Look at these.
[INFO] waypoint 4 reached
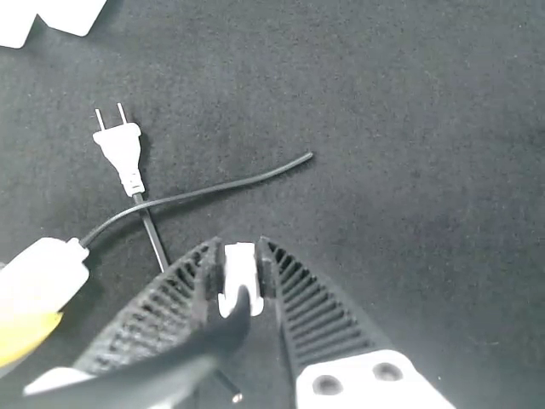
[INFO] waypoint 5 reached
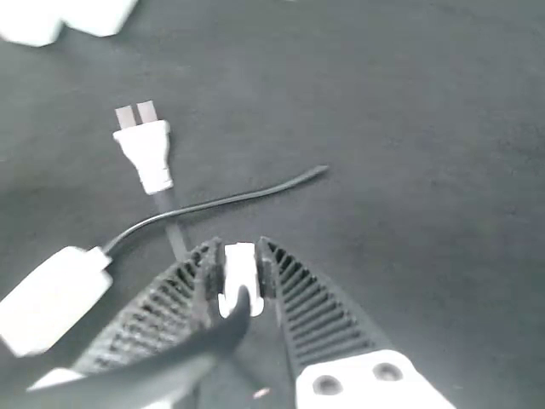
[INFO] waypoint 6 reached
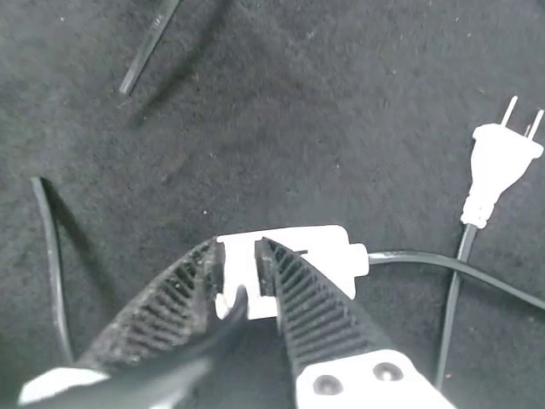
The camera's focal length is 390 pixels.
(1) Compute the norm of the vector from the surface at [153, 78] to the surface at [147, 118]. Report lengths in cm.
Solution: ~1.6 centimetres
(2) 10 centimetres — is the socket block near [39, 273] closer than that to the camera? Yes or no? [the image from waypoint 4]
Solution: No
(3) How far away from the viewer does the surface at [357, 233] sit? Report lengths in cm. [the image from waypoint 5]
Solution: ~20.2 centimetres
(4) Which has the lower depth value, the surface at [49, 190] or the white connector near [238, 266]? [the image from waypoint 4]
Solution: The white connector near [238, 266]
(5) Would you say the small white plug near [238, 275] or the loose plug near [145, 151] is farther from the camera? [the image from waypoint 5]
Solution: The loose plug
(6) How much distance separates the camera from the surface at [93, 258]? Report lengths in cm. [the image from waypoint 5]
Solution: ~19.6 centimetres
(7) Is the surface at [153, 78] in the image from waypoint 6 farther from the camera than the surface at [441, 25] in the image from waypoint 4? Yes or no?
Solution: No
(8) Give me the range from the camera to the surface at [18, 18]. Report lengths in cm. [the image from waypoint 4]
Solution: ~22.7 centimetres
